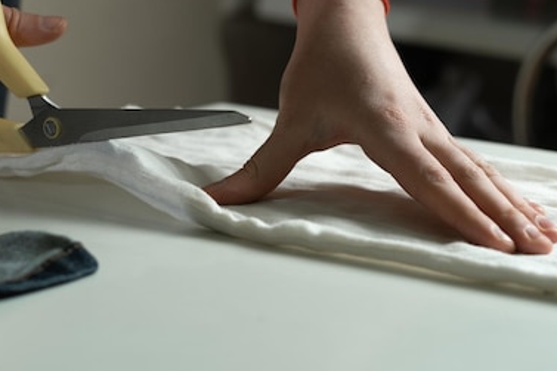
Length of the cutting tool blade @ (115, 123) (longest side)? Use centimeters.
13.2 cm.

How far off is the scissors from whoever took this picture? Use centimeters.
108.0 cm.

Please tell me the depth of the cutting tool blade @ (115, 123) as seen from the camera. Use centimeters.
105.7 cm.

